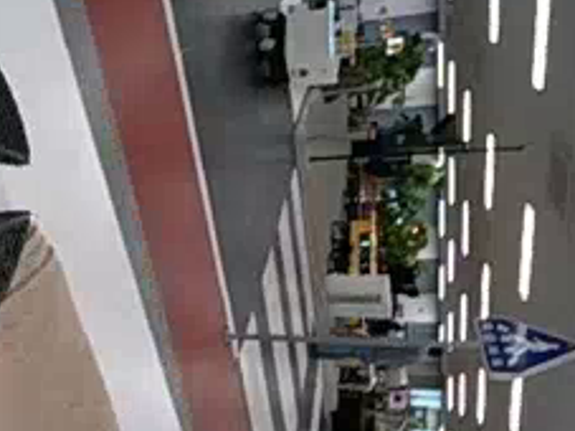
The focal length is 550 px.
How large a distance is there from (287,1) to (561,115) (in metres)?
3.326

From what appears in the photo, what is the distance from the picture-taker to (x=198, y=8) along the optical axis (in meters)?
3.397

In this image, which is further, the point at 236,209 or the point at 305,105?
the point at 305,105

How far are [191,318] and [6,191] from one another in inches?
109.07

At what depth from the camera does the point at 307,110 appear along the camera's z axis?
7728 millimetres

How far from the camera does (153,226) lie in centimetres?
258.3

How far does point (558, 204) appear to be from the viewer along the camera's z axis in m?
5.918

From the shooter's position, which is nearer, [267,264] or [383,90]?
[267,264]

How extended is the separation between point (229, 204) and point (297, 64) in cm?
174.1

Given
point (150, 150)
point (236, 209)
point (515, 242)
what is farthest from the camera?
point (515, 242)

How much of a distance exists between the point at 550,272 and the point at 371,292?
233.6cm

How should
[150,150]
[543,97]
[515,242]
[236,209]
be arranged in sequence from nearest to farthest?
[150,150] → [236,209] → [543,97] → [515,242]

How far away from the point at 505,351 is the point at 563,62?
3386 mm

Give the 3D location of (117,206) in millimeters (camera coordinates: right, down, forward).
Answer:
(-708, -36, 2213)

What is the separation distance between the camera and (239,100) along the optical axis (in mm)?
4341

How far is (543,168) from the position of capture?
6.354 meters

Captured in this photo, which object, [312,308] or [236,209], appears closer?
[236,209]

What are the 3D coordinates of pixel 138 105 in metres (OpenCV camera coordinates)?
(-0.693, -0.510, 2.453)

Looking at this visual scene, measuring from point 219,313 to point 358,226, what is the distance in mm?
5907

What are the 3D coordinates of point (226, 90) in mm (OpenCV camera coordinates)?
(-458, -930, 4007)

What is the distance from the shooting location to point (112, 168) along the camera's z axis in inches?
86.18

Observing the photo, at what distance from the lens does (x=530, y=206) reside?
6.954 meters

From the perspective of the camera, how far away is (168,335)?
2706 mm
